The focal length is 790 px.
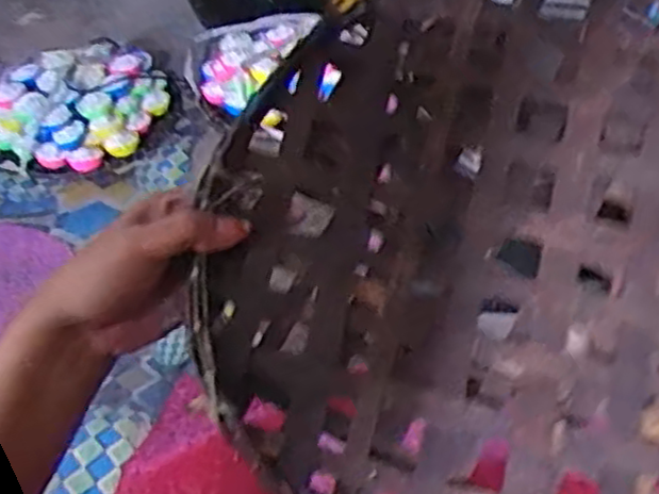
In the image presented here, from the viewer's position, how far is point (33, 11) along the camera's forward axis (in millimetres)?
1649

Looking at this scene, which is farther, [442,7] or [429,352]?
[442,7]

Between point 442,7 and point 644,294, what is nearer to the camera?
point 644,294

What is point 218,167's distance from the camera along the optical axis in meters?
0.413

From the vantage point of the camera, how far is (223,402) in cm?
36.8

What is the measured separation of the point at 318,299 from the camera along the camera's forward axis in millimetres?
397

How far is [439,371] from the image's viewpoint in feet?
1.236

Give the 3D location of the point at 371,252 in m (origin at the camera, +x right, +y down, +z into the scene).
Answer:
(0.021, 0.003, 0.405)

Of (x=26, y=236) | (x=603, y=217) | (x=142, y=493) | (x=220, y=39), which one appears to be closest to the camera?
(x=603, y=217)

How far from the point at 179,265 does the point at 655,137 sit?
258 millimetres

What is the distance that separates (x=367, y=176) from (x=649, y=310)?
0.156 m

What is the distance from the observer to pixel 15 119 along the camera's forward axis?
1.345 m

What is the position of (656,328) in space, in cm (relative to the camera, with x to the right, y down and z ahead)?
(15.8, 3.9, 37.9)

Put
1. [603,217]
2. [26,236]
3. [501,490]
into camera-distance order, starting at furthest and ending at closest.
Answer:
[26,236] → [603,217] → [501,490]

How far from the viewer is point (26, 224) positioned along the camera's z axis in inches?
48.54

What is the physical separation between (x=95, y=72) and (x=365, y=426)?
1200 mm

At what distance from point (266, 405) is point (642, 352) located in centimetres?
18.2

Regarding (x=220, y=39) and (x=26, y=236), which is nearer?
(x=26, y=236)

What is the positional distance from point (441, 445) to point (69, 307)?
19.9 cm

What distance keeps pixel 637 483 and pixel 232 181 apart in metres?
0.243

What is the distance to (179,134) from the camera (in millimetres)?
1415

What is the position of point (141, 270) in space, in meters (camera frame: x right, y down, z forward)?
(-0.094, 0.012, 0.394)

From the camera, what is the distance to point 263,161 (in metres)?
0.424
